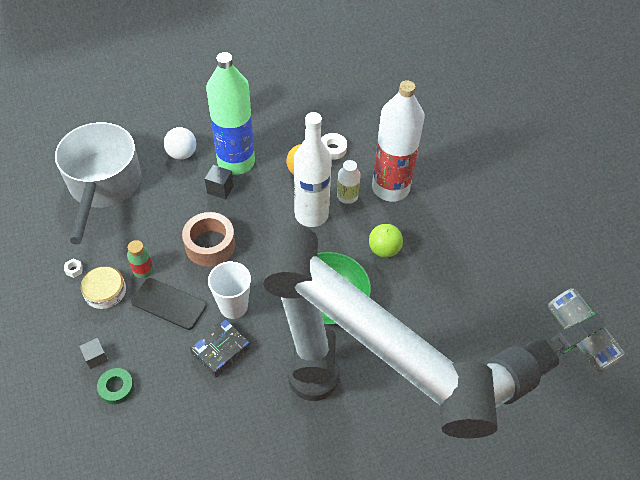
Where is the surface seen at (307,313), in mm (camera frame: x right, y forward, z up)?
(-19, 1112, -114)

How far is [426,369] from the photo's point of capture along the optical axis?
96.2 centimetres

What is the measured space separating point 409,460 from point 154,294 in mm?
600

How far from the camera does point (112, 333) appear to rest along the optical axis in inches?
55.95

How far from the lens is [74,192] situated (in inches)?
61.87

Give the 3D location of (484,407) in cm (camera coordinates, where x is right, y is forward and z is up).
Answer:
(21.5, 93.5, -21.8)

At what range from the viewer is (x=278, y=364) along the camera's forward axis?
139.1 cm

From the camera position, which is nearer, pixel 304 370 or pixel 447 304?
pixel 304 370

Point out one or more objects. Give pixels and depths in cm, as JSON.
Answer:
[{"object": "nut", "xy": [71, 265], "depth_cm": 150.0}]

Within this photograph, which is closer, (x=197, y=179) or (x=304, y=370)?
(x=304, y=370)

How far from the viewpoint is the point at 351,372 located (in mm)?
1385

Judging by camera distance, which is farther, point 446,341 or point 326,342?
point 446,341

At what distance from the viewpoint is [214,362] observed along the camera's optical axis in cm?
136.0

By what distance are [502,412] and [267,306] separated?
19.73 inches

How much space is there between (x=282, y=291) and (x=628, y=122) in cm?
116.4

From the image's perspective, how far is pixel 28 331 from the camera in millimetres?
1420

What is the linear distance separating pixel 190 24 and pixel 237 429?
3.751 ft

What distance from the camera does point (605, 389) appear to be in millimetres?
1376
